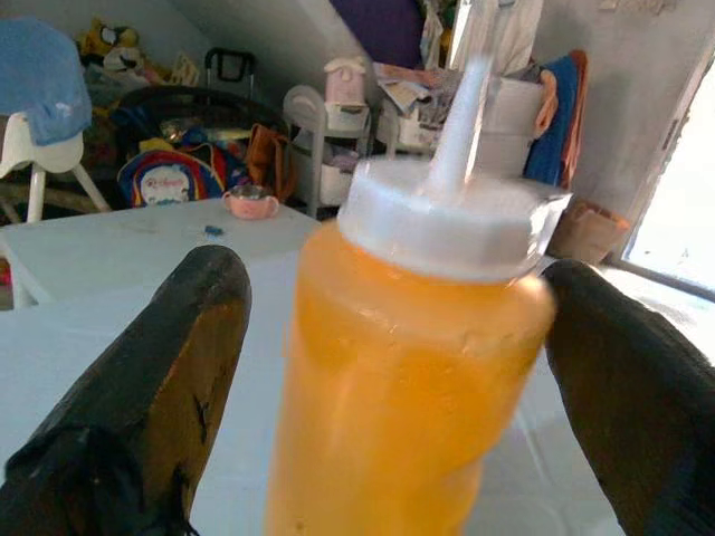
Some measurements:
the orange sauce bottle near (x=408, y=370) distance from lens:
3.2 in
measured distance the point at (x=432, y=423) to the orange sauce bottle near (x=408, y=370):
0.6 in
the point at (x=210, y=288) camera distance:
3.1 in
